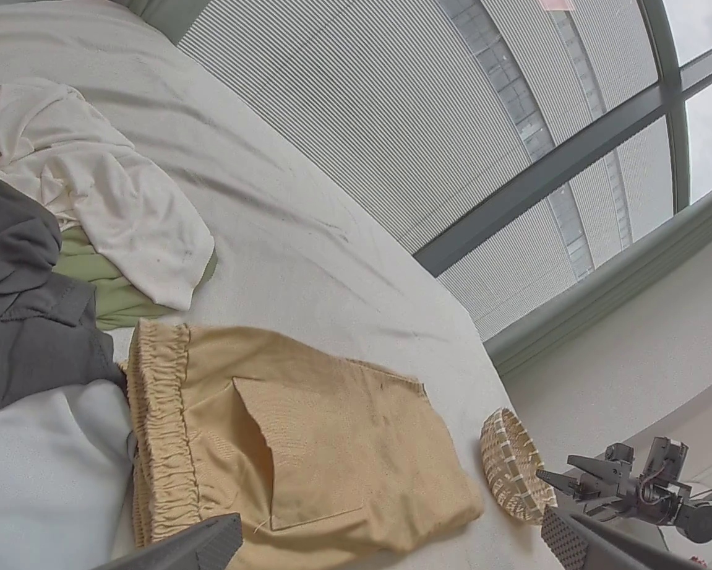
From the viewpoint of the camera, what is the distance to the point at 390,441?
35.7 centimetres

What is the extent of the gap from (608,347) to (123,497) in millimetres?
2293

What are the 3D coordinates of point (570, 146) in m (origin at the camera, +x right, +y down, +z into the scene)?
(0.962, -0.686, 1.282)

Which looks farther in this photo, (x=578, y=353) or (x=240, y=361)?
(x=578, y=353)

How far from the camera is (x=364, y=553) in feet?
0.71

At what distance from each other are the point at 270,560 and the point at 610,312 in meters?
2.30

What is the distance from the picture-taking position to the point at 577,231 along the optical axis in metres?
1.53

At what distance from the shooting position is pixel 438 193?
1424 mm

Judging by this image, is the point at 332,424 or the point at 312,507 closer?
the point at 312,507

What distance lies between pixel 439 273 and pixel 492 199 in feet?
1.42

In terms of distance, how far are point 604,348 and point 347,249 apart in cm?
187.0

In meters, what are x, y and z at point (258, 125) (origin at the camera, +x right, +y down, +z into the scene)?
(-0.269, -0.448, 0.862)

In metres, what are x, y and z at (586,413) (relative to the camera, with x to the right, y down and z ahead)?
(1.399, 0.719, 1.536)

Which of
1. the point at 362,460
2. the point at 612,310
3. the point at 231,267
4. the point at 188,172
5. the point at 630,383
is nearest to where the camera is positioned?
the point at 362,460

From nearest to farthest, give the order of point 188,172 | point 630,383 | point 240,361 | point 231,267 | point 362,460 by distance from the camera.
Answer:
point 240,361, point 362,460, point 231,267, point 188,172, point 630,383

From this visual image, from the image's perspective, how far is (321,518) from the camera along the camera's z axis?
195 millimetres

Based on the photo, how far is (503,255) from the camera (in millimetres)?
1564

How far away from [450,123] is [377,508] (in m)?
1.36

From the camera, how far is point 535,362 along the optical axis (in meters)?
1.90

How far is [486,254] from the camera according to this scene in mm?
1542

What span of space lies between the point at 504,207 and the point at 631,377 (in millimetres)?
1299

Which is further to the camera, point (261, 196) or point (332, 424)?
point (261, 196)

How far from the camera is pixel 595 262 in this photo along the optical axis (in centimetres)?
165.3
